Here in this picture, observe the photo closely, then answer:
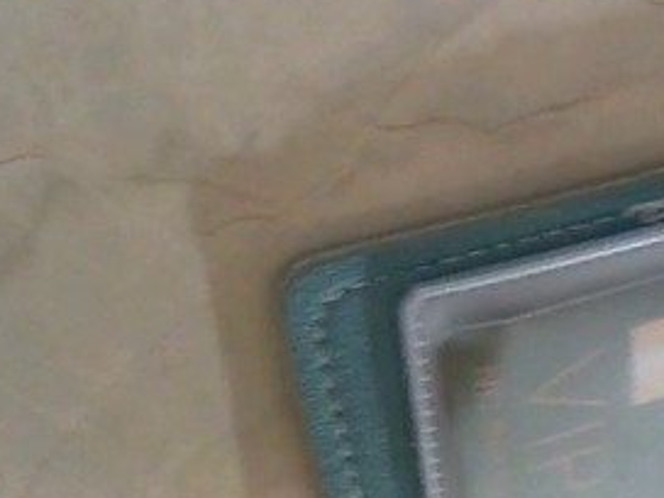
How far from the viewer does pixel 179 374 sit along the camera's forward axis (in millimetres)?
101

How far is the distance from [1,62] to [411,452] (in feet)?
0.178

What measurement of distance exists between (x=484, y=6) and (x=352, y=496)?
0.054 meters

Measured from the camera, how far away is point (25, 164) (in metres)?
0.090

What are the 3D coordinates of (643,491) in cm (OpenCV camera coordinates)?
(3.8, 3.0, 11.2)

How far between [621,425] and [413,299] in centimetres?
3.1

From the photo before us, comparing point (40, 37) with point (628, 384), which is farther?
point (628, 384)

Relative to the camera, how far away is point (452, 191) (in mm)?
101

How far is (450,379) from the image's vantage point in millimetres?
101

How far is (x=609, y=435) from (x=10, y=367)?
6.4cm

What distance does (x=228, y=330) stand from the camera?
100mm

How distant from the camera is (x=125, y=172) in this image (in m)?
0.092

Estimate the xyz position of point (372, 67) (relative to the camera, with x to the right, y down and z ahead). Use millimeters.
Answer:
(4, -17, 94)

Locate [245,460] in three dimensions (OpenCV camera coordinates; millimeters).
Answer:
(-9, 23, 106)

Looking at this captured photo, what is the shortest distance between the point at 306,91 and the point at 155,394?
3.4 cm

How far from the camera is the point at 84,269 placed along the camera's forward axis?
0.309 ft

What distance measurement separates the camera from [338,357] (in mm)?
101

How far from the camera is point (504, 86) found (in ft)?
0.323
